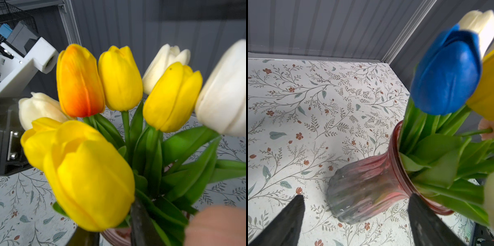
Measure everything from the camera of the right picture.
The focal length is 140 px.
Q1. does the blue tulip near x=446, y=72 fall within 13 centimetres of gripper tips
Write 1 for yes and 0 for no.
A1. 1

